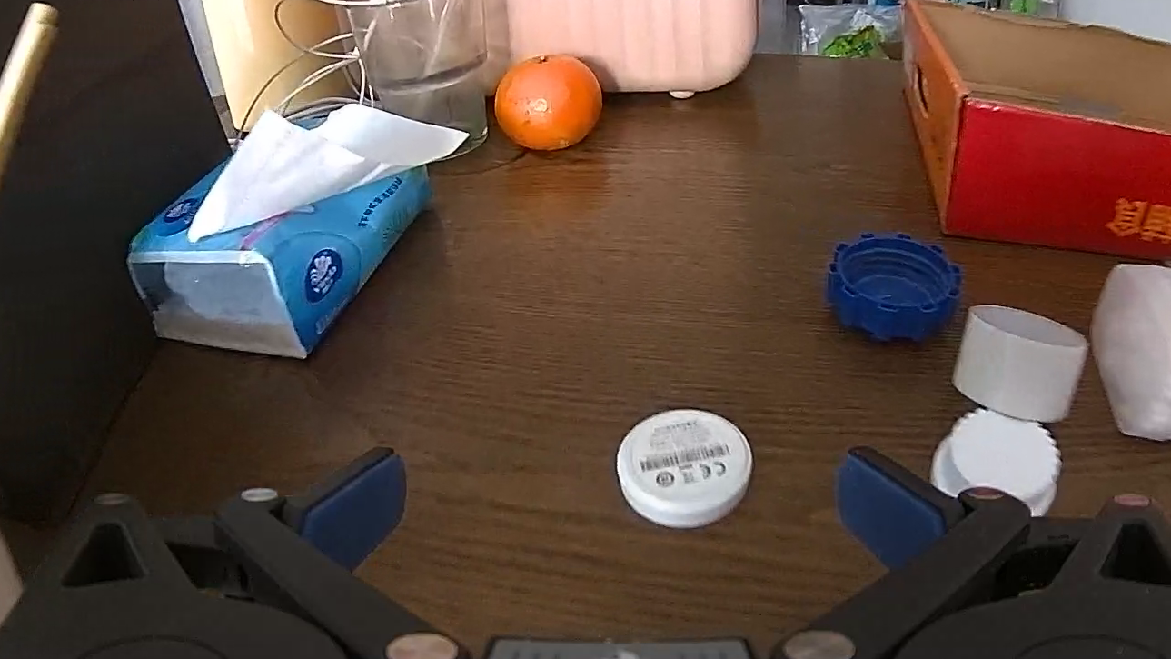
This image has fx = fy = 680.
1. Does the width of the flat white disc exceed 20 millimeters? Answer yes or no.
yes
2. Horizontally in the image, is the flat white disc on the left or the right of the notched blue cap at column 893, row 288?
left
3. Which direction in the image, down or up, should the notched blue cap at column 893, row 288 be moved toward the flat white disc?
down
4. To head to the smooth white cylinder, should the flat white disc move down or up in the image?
up
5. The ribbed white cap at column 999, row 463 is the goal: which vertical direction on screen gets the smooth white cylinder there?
down
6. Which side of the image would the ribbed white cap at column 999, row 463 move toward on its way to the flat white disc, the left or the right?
left
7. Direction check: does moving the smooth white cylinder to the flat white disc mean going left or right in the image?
left
